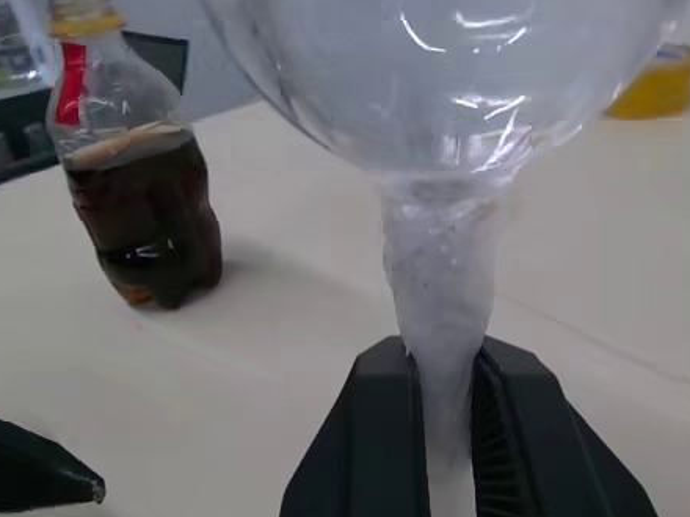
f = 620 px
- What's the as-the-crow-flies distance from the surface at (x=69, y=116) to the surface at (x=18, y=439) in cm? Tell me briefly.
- It comes to 16.6cm.
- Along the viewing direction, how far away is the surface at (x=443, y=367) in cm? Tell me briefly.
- Depth: 8.4cm.
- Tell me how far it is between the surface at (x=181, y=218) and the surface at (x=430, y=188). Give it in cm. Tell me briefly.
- They're about 24.6cm apart.
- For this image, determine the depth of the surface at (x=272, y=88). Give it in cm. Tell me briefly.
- I'd say 10.8cm.
